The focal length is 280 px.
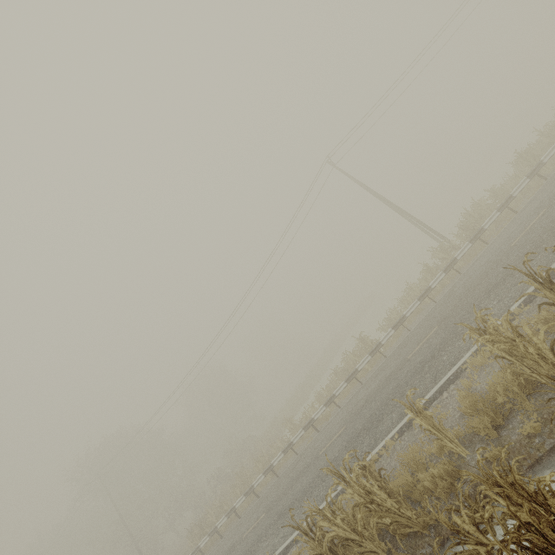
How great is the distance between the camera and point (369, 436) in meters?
9.38

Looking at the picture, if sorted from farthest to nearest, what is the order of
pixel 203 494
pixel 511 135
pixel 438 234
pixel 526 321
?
pixel 511 135
pixel 203 494
pixel 438 234
pixel 526 321

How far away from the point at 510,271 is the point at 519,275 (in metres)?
0.71

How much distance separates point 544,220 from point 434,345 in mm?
5786

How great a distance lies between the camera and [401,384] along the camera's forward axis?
1014cm

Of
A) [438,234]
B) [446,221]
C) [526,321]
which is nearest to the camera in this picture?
[526,321]

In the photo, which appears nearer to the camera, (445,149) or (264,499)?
(264,499)

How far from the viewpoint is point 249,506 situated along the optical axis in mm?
18469

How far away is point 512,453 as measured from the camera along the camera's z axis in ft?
15.5

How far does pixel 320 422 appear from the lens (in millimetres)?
18422

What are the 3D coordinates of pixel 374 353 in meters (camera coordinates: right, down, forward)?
(5.42, 4.26, 15.56)

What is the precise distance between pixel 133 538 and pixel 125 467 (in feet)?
31.0

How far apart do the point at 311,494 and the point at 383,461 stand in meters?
3.87

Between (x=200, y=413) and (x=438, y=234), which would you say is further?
(x=200, y=413)

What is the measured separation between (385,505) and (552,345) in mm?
3801

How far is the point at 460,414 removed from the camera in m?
6.50

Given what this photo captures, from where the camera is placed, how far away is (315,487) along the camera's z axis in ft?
33.5

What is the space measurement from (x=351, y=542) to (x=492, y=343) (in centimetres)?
478

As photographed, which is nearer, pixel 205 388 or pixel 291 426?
pixel 291 426

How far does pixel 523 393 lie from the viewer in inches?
210
